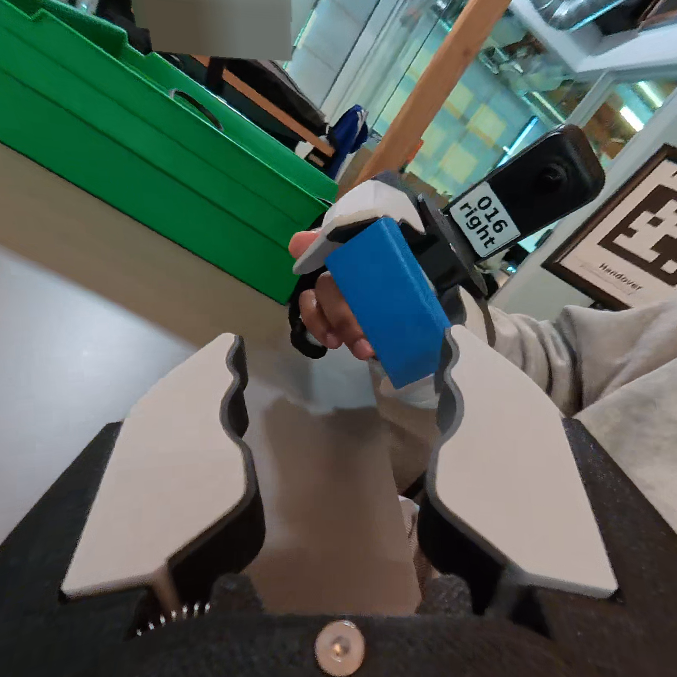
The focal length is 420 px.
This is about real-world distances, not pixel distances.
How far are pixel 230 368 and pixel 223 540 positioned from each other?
4.8cm

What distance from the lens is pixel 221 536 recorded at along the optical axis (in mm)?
66

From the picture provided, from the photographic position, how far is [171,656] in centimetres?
4.7

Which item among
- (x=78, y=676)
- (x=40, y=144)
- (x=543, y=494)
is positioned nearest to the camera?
(x=78, y=676)

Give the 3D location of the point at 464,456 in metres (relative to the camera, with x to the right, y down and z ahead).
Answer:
(0.025, 0.023, 0.080)

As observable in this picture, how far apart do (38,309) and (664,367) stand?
1.362 feet

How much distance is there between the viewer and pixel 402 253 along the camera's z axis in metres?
0.16

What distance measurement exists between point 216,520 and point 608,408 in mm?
337

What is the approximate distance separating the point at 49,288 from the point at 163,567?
23.3 centimetres

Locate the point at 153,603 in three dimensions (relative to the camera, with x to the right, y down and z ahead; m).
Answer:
(-0.027, 0.039, 0.059)

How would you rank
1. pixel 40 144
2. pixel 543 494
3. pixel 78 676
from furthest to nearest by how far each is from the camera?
pixel 40 144
pixel 543 494
pixel 78 676

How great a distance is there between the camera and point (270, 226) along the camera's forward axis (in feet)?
1.20

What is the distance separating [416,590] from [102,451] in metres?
0.19

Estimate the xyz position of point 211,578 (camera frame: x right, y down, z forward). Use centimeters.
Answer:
(-2.1, 3.9, 6.6)

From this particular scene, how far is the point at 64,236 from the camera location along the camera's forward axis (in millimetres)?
289

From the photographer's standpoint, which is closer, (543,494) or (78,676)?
(78,676)

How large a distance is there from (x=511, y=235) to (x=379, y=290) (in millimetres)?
144

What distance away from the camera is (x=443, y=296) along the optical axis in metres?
0.22

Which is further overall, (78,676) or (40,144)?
(40,144)

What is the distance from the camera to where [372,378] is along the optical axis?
0.41 meters

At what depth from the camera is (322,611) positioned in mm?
173

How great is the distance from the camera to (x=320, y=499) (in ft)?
0.74
